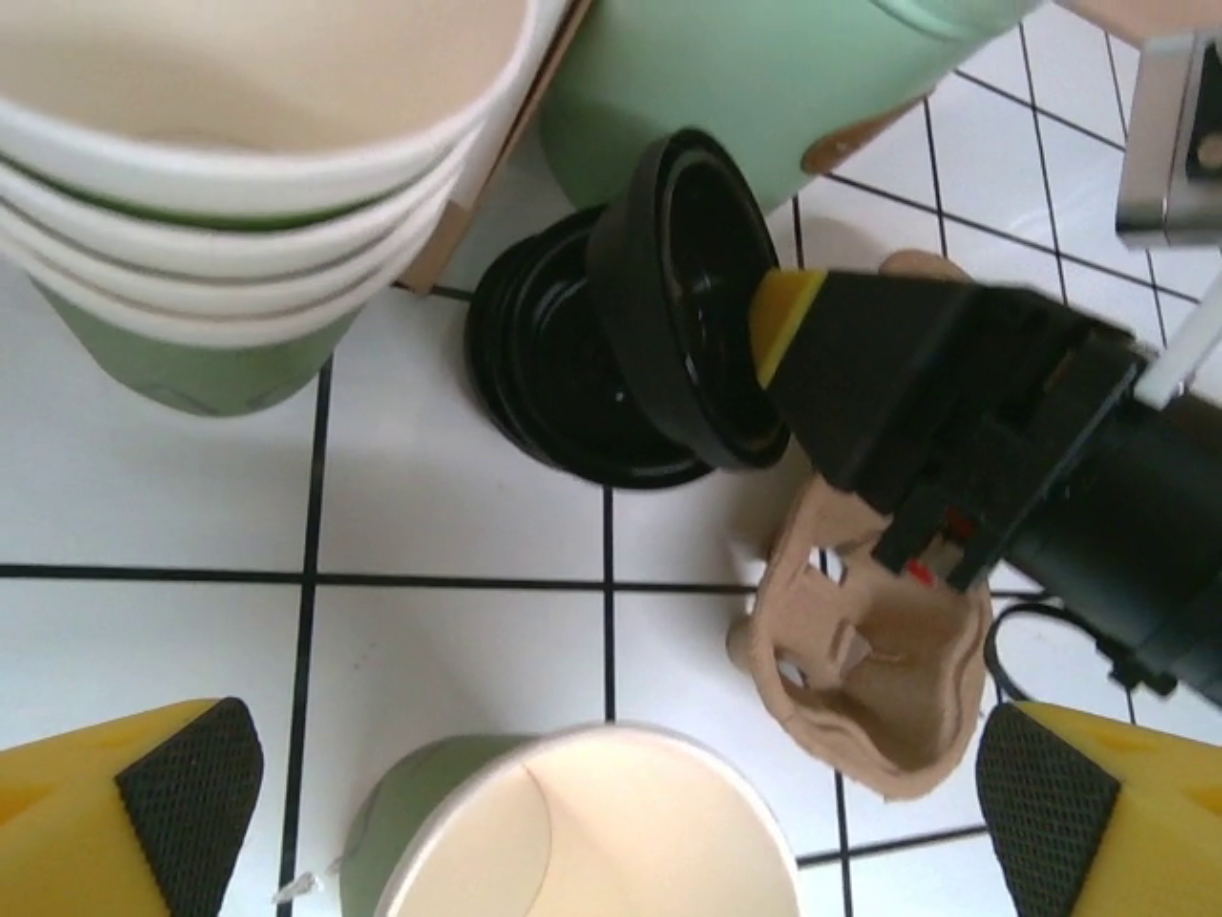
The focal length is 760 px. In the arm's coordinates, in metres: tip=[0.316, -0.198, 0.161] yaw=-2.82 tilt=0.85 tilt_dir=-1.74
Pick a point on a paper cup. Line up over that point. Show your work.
Paper cup: at (566, 858)
Spot straight below the gripper: (370, 696)
Gap right in the image ≈ 0.064 m
Gap up in the image ≈ -0.051 m
Image right, in the arm's axes = (cos(yaw), sin(yaw)) = (cos(-2.82), sin(-2.82)) = (-0.949, -0.316)
Image up, in the arm's axes = (-sin(yaw), cos(yaw)) = (0.316, -0.949)
Move = gap right × image right + gap up × image up = 0.064 × (-0.949, -0.316) + (-0.051) × (0.316, -0.949) = (-0.077, 0.028) m
Target = tip + move = (0.316, -0.198) + (-0.077, 0.028) = (0.239, -0.170) m
Distance to move = √((-0.077)² + 0.028²) = 0.082 m
Already lined up (within 0.02 m)? 0.082 ≥ 0.02, so no
